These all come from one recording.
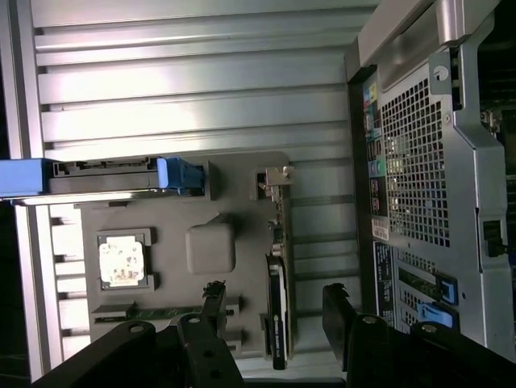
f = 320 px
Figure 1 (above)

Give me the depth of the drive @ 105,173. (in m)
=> 0.180 m.
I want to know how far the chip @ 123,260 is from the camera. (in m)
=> 0.313 m.
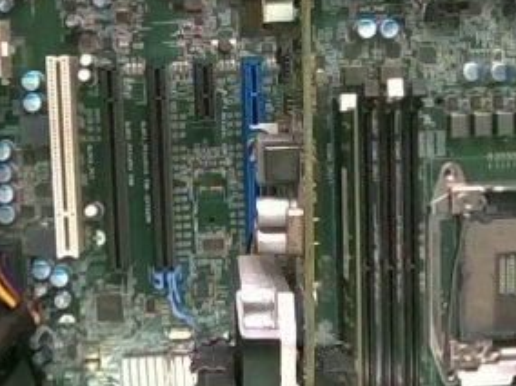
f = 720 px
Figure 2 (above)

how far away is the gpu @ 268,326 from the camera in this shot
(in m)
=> 0.138 m.
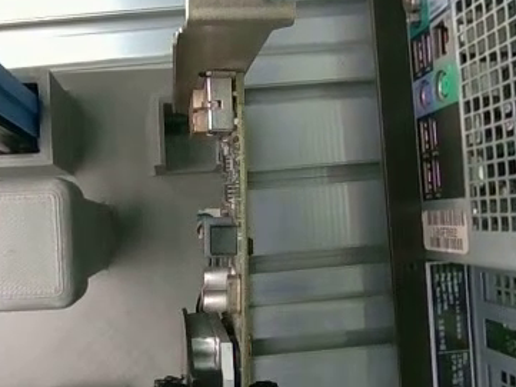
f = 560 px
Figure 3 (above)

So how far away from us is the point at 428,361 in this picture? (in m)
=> 0.261 m.
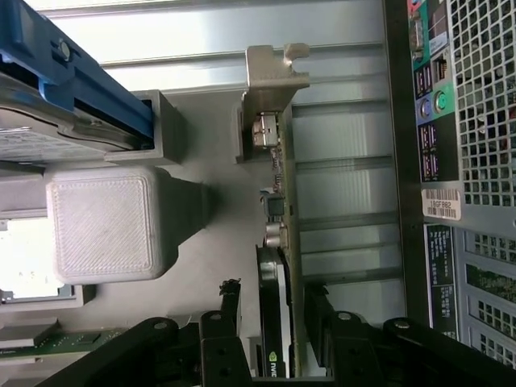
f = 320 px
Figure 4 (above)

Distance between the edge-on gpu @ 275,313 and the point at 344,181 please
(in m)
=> 0.115 m.
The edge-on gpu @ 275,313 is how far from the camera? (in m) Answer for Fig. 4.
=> 0.142 m.
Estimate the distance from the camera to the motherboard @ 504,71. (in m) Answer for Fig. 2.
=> 0.314 m.
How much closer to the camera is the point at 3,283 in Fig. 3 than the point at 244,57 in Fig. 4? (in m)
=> 0.106 m.
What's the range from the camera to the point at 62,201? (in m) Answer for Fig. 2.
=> 0.301 m.
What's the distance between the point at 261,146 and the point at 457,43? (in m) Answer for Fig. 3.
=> 0.092 m.
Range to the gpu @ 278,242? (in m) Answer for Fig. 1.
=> 0.260 m.
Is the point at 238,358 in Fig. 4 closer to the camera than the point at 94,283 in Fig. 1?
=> Yes.
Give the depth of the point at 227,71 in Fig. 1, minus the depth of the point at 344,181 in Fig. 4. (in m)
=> 0.110 m.
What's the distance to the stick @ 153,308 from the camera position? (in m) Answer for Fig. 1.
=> 0.328 m.
